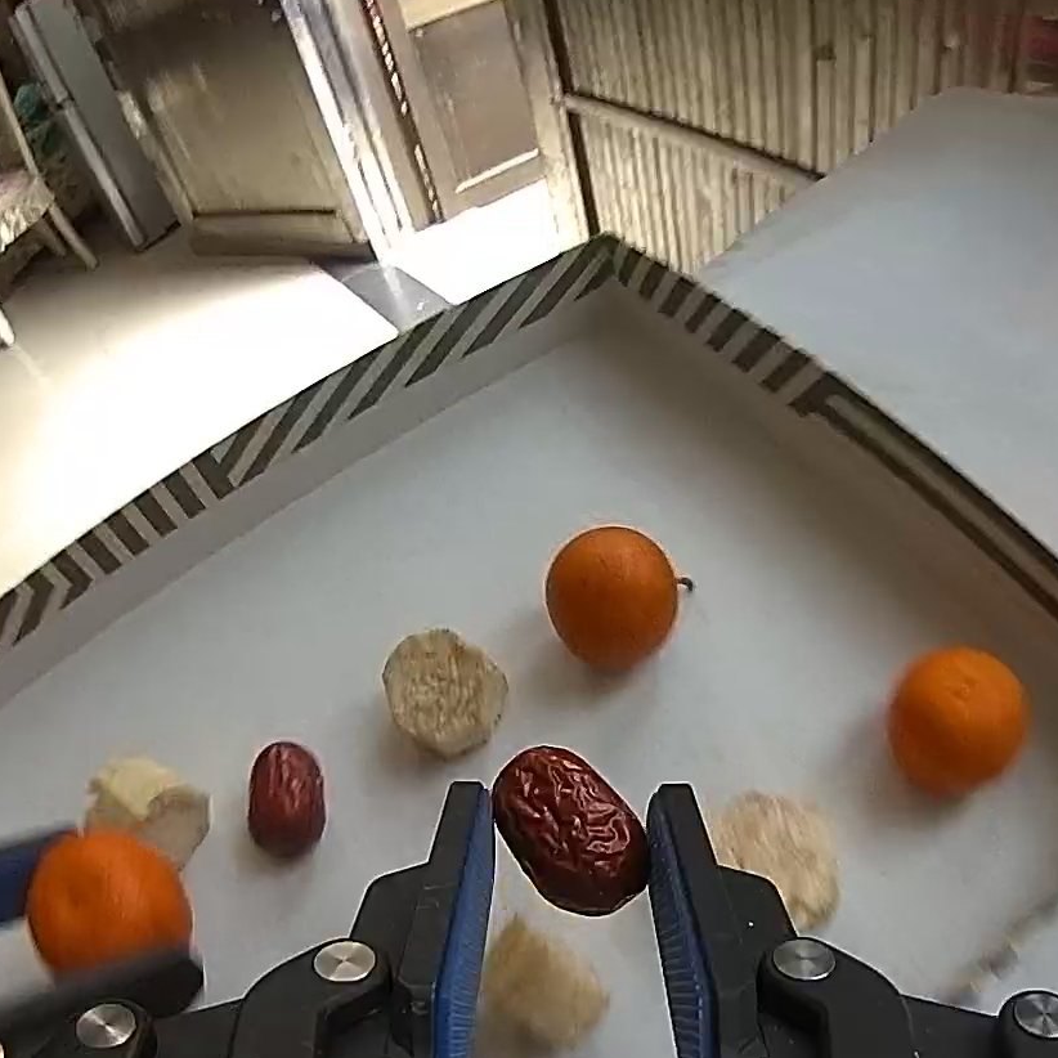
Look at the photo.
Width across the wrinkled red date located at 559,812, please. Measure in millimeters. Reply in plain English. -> A grasp on the wrinkled red date located at 559,812 requires a jaw opening of about 18 millimeters.
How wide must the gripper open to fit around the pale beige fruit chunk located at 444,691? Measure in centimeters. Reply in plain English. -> The width across the pale beige fruit chunk located at 444,691 works out to 3.0 centimeters.
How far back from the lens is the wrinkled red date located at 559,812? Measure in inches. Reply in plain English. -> Looking through the camera, the wrinkled red date located at 559,812 is about 4.4 inches away.
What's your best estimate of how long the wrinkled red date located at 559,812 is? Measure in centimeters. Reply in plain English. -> The estimate for the length of the wrinkled red date located at 559,812 is 2.7 centimeters.
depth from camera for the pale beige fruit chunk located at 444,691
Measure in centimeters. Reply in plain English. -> Relative to the camera, the pale beige fruit chunk located at 444,691 sits at a depth of 17.7 centimeters.
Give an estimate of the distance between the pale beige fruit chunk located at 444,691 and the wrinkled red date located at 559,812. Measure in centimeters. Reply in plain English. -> Between the pale beige fruit chunk located at 444,691 and the wrinkled red date located at 559,812, the distance is 7.1 centimeters.
